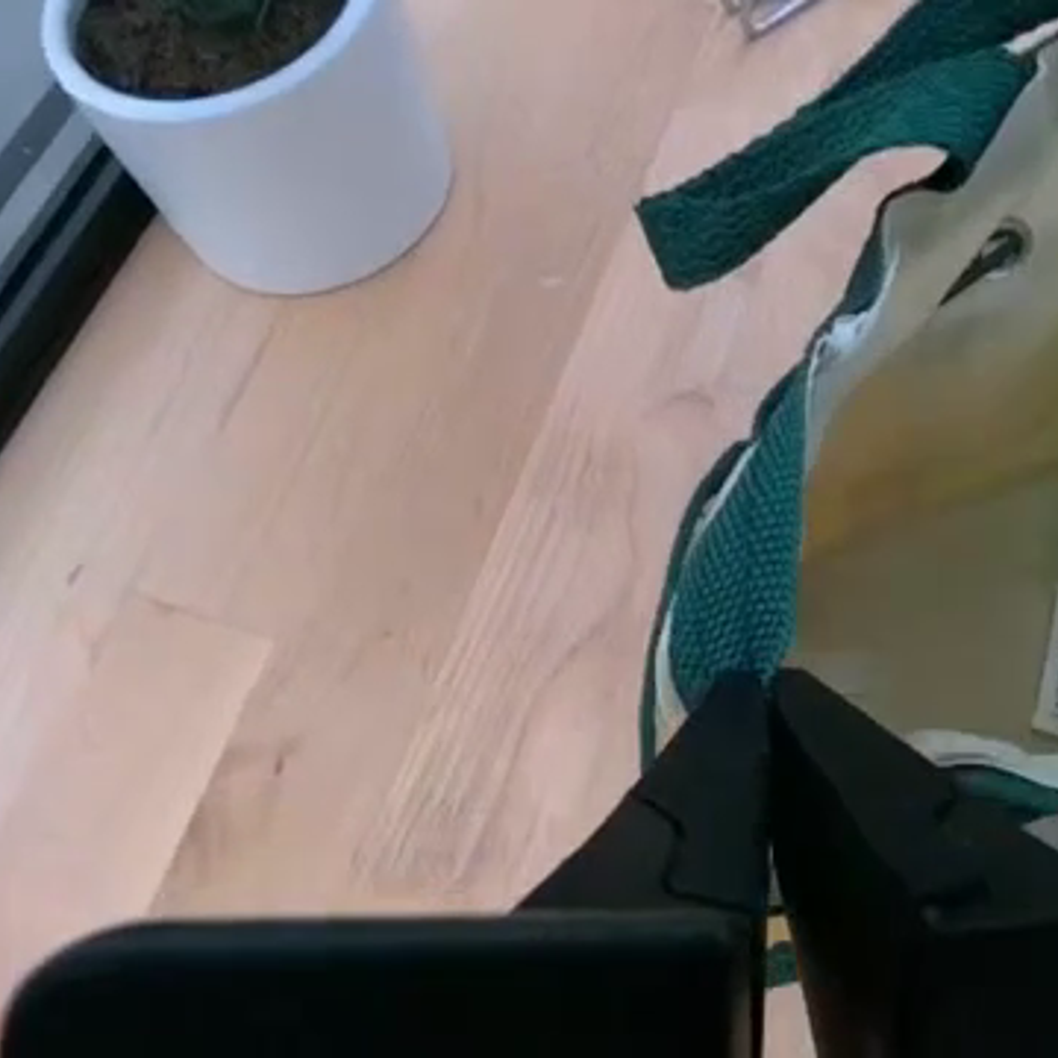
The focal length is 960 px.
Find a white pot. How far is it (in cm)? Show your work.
Position in the image: (292, 171)
Edges: (113, 146), (445, 146)
Span in pixels = 445 − 113 = 332 px
Physical span ≈ 9.3 cm
Distance from the camera = focal length × physical span ÷ span in pixels = 960 × 9.3 ÷ 332 = 26.9 cm
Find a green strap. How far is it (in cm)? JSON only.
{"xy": [933, 86], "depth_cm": 12.0}
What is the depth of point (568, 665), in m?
0.25
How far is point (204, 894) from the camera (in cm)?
23.2
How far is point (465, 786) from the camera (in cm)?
23.8
